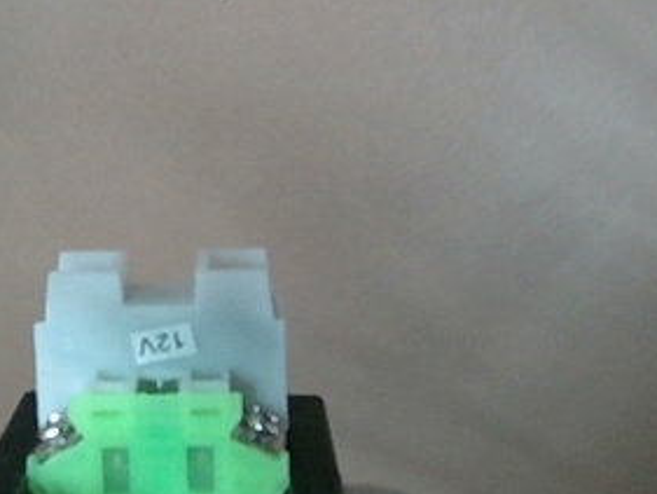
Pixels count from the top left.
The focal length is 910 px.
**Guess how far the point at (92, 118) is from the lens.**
300 millimeters.

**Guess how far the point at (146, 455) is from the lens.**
129 millimeters.

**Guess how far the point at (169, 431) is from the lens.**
129 millimeters.

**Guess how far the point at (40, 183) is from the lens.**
304 millimeters.

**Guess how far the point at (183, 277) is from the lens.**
322 millimeters.

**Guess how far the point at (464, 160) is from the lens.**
325 millimeters.

